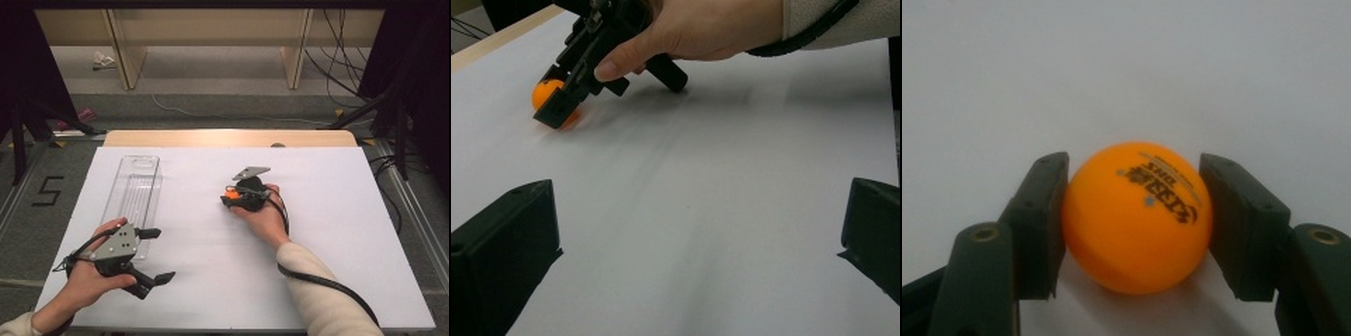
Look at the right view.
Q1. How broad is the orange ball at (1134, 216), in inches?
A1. 1.4 inches

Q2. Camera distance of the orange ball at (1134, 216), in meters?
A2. 0.068 meters

